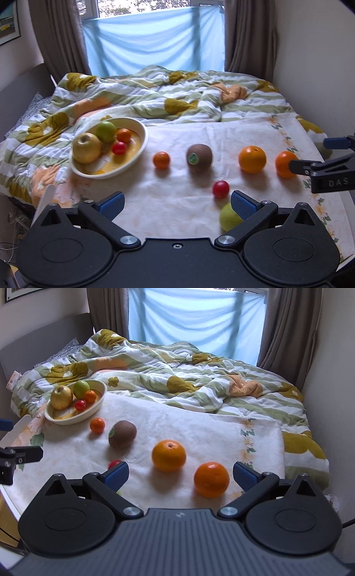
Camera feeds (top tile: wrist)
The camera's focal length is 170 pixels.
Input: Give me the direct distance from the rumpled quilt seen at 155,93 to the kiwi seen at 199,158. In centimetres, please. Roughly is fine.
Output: 68cm
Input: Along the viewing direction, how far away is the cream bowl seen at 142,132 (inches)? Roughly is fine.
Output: 15in
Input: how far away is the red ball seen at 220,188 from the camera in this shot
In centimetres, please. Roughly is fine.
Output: 26cm
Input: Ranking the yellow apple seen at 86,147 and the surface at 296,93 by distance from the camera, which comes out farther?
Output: the surface at 296,93
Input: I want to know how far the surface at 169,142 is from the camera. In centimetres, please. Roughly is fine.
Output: 38cm
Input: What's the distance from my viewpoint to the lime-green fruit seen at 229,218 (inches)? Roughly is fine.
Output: 8in
